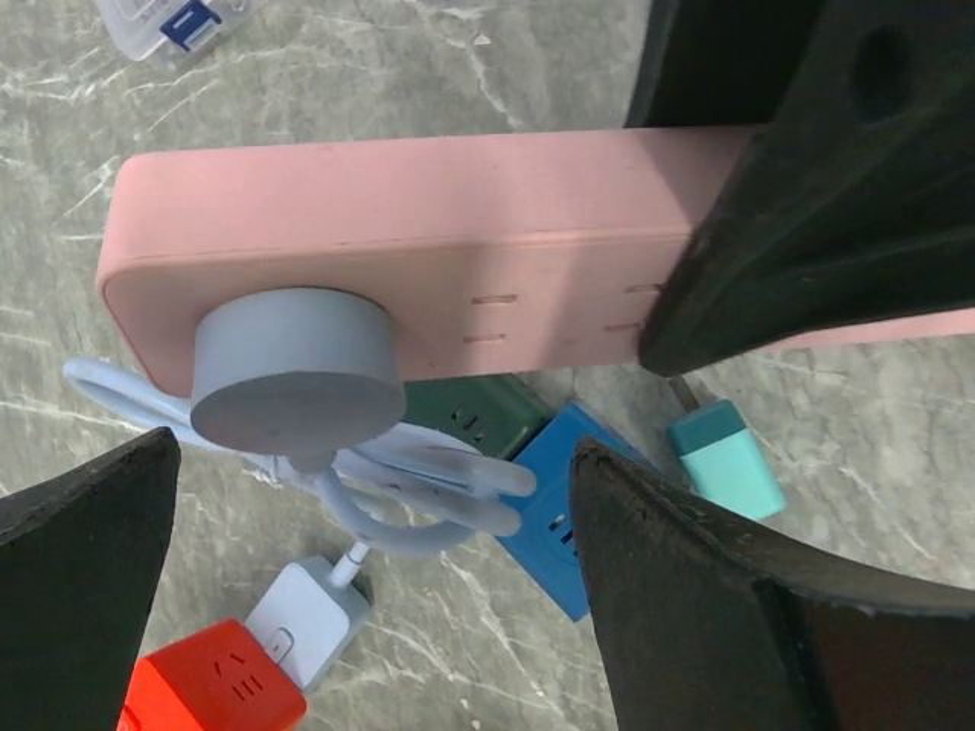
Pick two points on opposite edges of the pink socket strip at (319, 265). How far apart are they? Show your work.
Real size: about 9.3 cm
Opposite edges: (97, 277), (683, 246)
Apparent size = sqrt((683 - 97)^2 + (277 - 246)^2) = 587 px
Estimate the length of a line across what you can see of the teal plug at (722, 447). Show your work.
Real size: about 2.6 cm
Opposite edges: (686, 467), (749, 433)
Apparent size = sqrt((749 - 686)^2 + (467 - 433)^2) = 72 px
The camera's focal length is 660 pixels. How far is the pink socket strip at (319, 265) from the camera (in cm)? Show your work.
Depth = focal length * real size / apparent size = 660 * 9.3 / 587 = 10.5 cm
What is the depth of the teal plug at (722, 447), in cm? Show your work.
Depth = focal length * real size / apparent size = 660 * 2.6 / 72 = 23.8 cm
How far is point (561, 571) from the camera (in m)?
0.24
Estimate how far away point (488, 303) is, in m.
0.11
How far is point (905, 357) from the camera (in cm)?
26.0
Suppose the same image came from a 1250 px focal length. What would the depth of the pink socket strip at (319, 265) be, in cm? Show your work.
Depth = focal length * real size / apparent size = 1250 * 9.3 / 587 = 19.8 cm
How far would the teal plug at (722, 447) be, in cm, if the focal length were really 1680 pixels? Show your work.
Depth = focal length * real size / apparent size = 1680 * 2.6 / 72 = 60.7 cm
